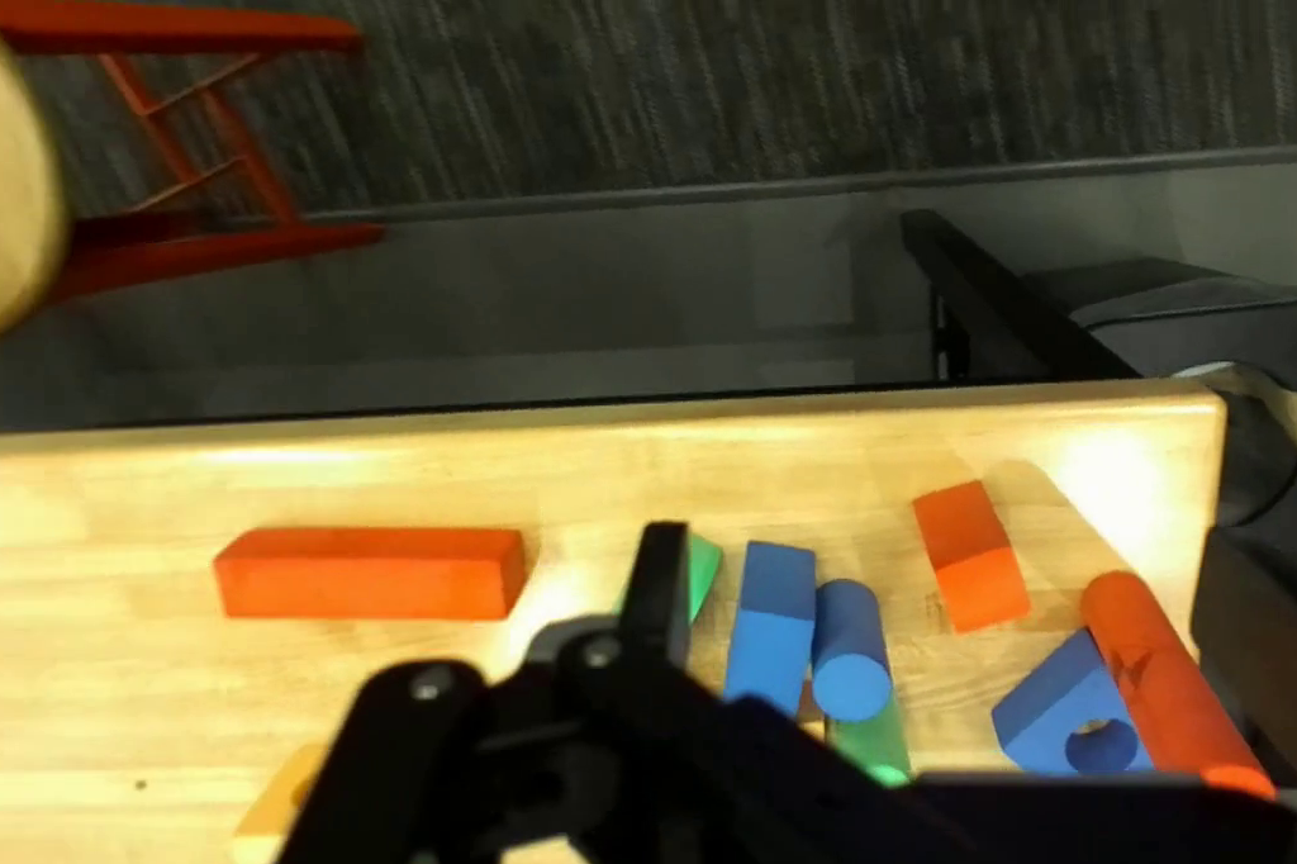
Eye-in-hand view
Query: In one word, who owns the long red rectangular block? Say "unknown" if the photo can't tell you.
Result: Unknown
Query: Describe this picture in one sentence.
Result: A black gripper hangs over a light wooden table scattered with colourful blocks, with a dark floor and a red-framed piece of furniture in the background.
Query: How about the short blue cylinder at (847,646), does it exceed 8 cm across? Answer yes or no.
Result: no
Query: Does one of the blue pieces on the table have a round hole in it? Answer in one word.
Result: Yes
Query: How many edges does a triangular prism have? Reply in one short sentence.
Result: A triangular prism has nine edges.
